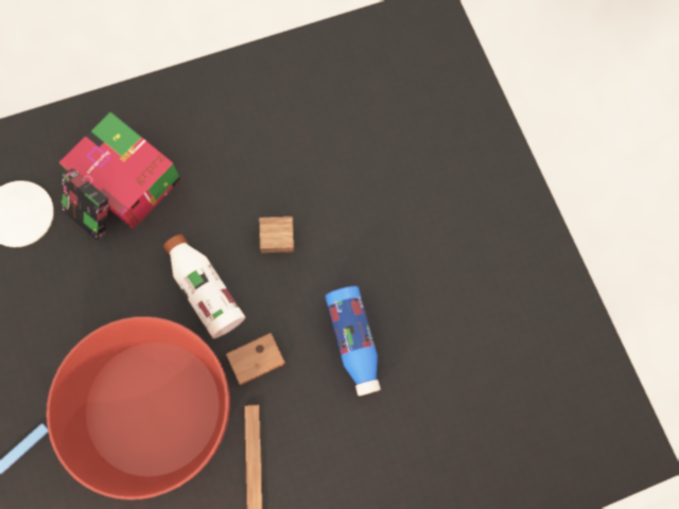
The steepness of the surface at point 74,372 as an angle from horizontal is 80°.
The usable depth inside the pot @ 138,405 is 8.5 cm.
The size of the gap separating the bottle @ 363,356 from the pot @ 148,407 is 15.4 cm.
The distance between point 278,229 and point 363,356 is 21.3 cm.
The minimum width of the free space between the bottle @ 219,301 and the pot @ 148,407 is 1.7 cm.
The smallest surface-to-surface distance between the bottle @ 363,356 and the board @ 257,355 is 7.6 cm.
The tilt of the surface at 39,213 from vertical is 90°.
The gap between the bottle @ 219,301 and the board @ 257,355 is 2.6 cm.
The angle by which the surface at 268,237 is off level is 0°.
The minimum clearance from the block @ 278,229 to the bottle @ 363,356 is 8.2 cm.
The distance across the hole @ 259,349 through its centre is 1.1 cm.
